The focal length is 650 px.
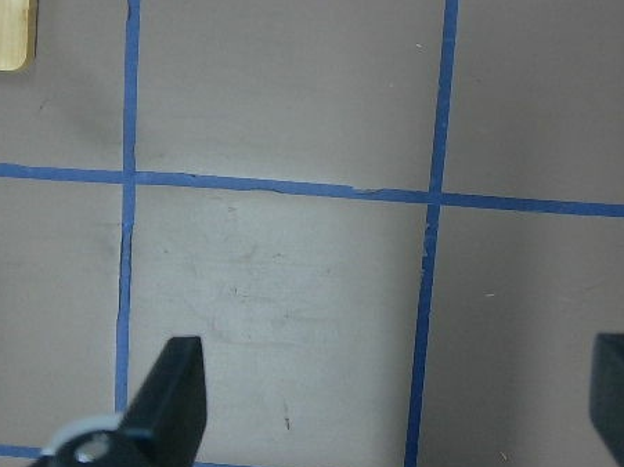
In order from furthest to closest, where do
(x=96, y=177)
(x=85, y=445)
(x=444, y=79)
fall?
1. (x=96, y=177)
2. (x=444, y=79)
3. (x=85, y=445)

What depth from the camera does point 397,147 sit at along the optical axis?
1.606 feet

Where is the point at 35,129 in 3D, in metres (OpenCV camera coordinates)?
(-0.214, -0.081, 0.510)

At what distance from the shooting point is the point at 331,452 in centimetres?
53.4

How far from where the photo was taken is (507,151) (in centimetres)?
48.3

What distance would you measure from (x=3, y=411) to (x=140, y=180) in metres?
0.22

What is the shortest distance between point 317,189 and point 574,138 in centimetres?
20.0

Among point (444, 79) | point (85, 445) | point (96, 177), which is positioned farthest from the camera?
point (96, 177)

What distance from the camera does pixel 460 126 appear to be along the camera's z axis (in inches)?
19.02

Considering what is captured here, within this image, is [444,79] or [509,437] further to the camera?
[509,437]

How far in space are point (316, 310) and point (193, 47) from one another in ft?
0.73

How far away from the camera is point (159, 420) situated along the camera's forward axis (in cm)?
11.6

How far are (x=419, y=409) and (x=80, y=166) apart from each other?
32.8 cm

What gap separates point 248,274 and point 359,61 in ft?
0.61

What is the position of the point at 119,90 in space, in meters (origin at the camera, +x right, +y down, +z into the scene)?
(-0.147, -0.110, 0.499)

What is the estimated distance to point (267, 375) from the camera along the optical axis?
52.8 cm

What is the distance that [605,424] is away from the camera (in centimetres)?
13.6

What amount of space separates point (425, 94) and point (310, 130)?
0.09m

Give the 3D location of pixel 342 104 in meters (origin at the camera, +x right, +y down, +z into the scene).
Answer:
(0.023, -0.098, 0.487)

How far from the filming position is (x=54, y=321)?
1.752 ft

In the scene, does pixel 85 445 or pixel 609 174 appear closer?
pixel 85 445

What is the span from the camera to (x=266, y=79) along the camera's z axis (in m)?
0.49
